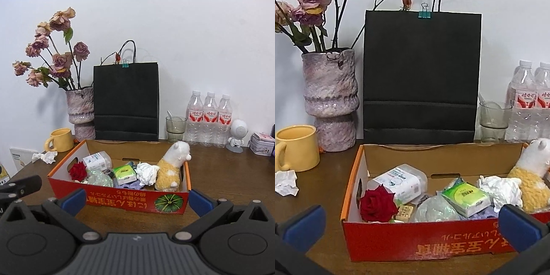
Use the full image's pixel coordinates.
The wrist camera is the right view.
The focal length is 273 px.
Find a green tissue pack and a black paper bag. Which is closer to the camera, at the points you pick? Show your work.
Green tissue pack: pixel (465, 196), depth: about 40.7 cm
Black paper bag: pixel (421, 78), depth: about 58.7 cm
Depths: 40.7 < 58.7
Answer: green tissue pack
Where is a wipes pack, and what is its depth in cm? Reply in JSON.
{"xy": [400, 182], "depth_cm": 44.3}
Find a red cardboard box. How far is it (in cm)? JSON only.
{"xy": [450, 245], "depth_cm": 32.5}
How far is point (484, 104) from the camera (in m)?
0.720
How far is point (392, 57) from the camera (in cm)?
57.2
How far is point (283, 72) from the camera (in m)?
0.695
